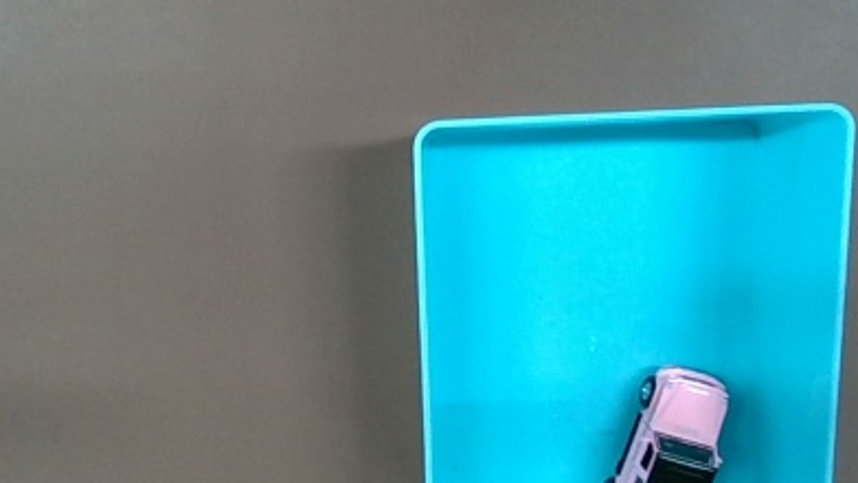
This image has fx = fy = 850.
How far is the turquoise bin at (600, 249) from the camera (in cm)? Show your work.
Actual size ≈ 25.6 cm
Edges: (421, 375), (838, 367)
Apparent size = √((838 - 421)² + (375 - 367)²) = 417 px
Depth = focal length · actual size / apparent size = 850 · 25.6 / 417 = 52.2 cm
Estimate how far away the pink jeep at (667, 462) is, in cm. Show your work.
Actual size ≈ 5.6 cm
Edges: (627, 447), (712, 480)
Apparent size = √((712 - 627)² + (480 - 447)²) = 91 px
Depth = focal length · actual size / apparent size = 850 · 5.6 / 91 = 52.3 cm
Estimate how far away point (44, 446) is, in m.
0.621
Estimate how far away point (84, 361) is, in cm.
60.6
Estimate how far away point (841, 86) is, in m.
0.546
